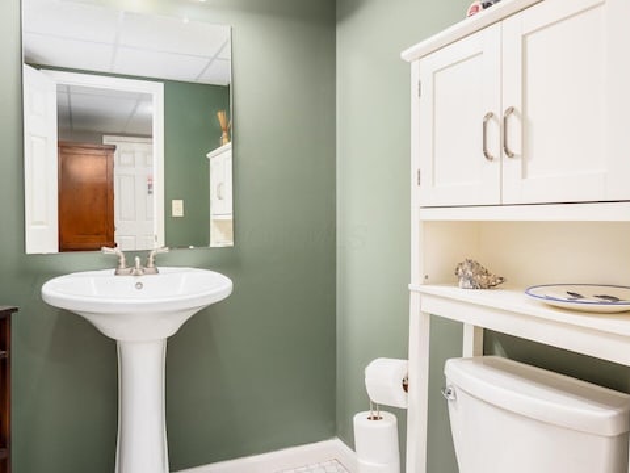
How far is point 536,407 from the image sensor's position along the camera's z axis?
117 cm

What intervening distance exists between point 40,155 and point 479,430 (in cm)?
179

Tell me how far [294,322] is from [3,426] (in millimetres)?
1259

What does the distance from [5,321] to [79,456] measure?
0.71 metres

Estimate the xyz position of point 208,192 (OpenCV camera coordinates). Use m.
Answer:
(-0.47, -0.19, 2.19)

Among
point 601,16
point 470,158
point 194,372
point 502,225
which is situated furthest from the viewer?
point 194,372

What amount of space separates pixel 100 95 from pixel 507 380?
1789mm

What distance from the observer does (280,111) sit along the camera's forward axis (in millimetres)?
2379

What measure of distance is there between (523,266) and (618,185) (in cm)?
56

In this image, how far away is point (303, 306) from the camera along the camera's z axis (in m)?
2.44

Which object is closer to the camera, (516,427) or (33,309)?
(516,427)

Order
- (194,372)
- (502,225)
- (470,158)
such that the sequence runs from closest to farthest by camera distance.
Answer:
(470,158) < (502,225) < (194,372)

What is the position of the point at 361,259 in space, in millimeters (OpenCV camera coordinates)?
(211, 105, 2329)

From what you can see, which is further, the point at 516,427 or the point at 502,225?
the point at 502,225

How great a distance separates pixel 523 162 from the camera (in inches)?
49.1

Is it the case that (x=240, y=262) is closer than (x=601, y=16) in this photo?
No

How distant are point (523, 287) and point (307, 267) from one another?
1.12 meters

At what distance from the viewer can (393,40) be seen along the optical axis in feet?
6.87

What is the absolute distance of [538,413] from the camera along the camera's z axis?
46.0 inches

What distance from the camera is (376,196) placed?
2205 mm

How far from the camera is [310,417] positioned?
2468 millimetres

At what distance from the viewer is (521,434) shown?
122cm

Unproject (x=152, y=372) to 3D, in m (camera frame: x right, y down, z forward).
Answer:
(-0.59, 0.49, 1.79)
